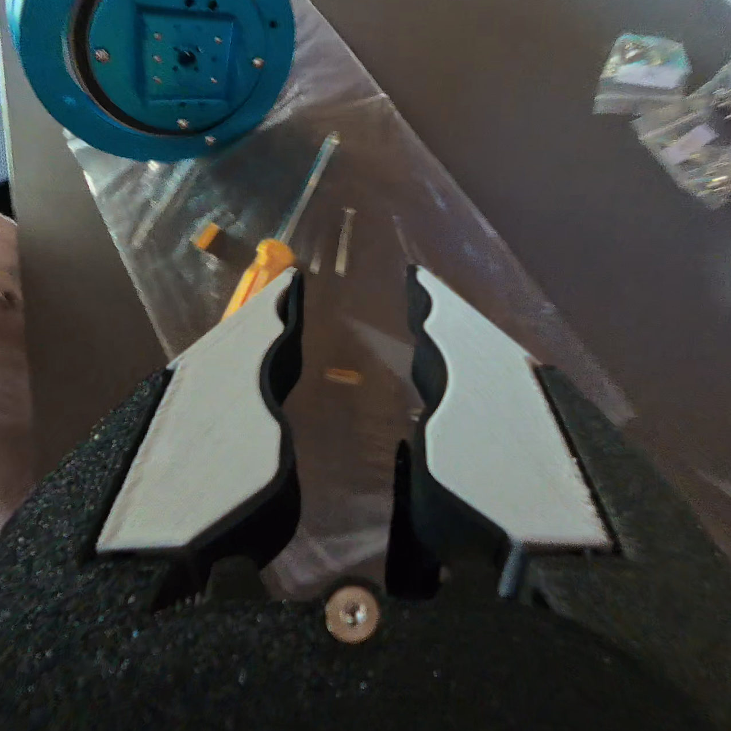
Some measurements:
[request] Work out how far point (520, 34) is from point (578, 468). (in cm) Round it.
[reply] 29 cm
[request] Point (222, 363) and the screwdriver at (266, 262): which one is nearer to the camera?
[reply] Point (222, 363)
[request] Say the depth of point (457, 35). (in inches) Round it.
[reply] 10 in
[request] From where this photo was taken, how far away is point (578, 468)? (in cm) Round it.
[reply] 8 cm
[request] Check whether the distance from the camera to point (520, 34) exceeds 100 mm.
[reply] Yes
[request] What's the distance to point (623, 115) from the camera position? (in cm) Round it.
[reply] 25 cm
